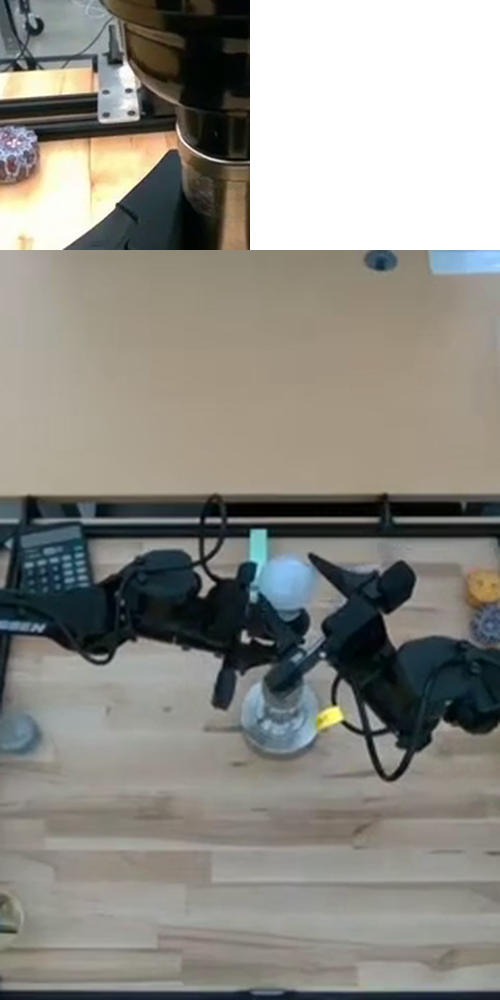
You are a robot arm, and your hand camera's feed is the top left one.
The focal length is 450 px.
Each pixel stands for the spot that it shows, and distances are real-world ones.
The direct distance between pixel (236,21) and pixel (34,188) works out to 358 mm.
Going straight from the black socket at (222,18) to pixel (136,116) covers 378 mm.
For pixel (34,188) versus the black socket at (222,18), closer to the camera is the black socket at (222,18).
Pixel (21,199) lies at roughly 387 mm from the camera.
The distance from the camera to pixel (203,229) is 80 mm.
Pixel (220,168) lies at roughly 73 mm from the camera.
